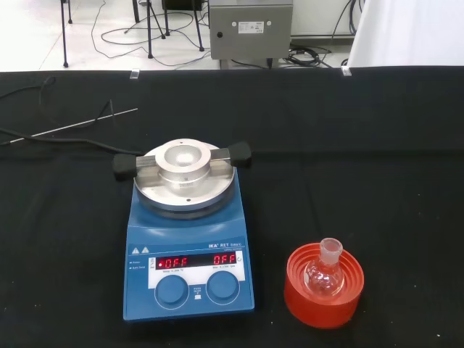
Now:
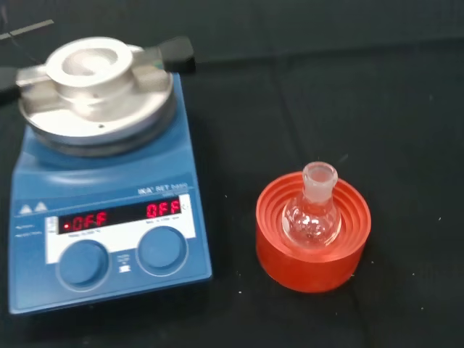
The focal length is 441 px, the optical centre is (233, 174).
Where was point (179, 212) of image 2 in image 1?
[235, 262]
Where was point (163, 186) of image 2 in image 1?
[225, 244]
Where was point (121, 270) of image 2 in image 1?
[196, 297]
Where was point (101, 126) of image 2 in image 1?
[188, 200]
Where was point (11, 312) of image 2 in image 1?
[123, 318]
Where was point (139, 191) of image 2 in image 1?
[209, 246]
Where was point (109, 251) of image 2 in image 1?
[188, 284]
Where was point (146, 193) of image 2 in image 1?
[213, 247]
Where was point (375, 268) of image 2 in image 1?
[366, 315]
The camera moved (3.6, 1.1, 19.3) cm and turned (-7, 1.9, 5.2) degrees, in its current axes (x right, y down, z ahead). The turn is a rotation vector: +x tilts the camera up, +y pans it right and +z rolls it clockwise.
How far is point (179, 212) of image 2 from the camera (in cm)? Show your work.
Same point in image 1: (235, 262)
Lens distortion: small
Without the rotation = (235, 262) rotated by (7, -1.9, -5.2) degrees = (226, 207)
Disparity in x = 226 − 179 = 47 px
Pixels from centre = 226 − 233 = -7 px
Depth = (focal length × move right − pixels from centre × move ahead) ÷ disparity = (441 × 3.6 − (-7) × 19.3) ÷ 47 = (1587.6 − (-135.1)) ÷ 47 = 1722.7 ÷ 47 = 36.7 cm
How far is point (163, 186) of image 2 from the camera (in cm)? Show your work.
Same point in image 1: (225, 244)
Lens distortion: small
Without the rotation = (225, 244) rotated by (7, -1.9, -5.2) degrees = (214, 191)
Disparity in x = 214 − 163 = 51 px
Pixels from centre = 214 − 233 = -19 px
Depth = (focal length × move right − pixels from centre × move ahead) ÷ disparity = (441 × 3.6 − (-19) × 19.3) ÷ 51 = (1587.6 − (-366.7)) ÷ 51 = 1954.3 ÷ 51 = 38.3 cm
